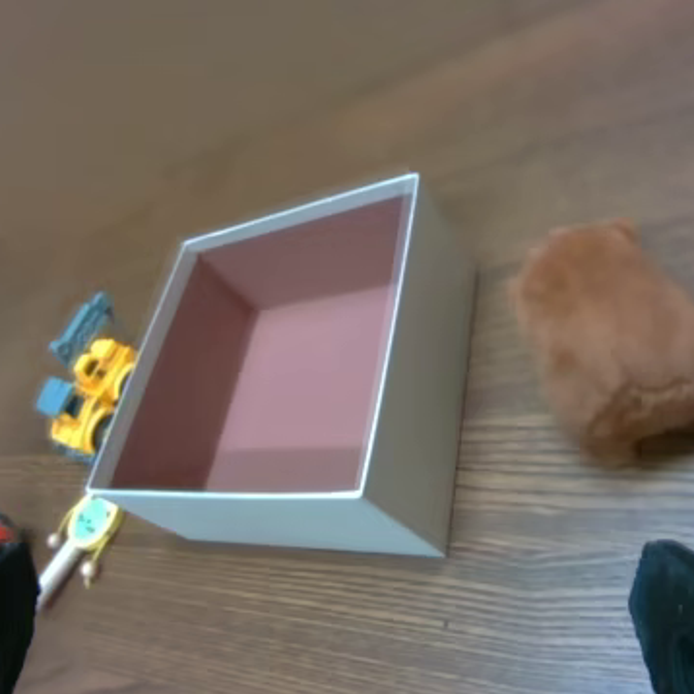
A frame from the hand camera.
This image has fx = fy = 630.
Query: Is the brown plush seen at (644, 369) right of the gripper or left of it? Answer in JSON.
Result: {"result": "right"}
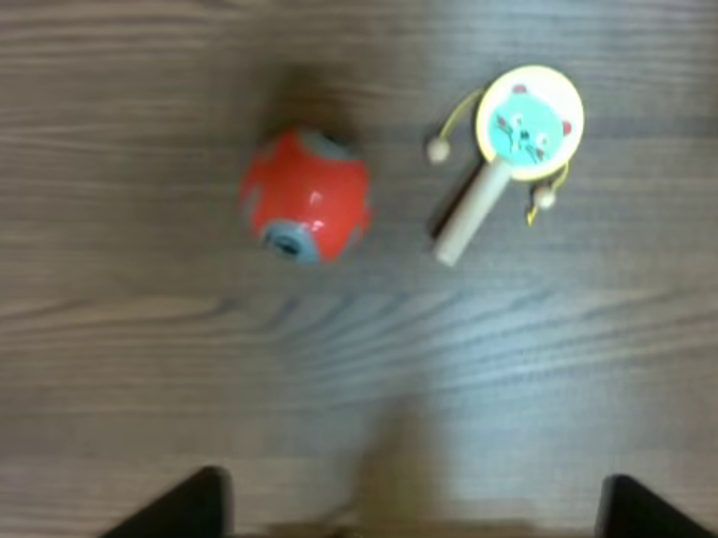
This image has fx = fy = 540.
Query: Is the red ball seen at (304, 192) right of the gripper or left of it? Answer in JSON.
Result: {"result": "left"}
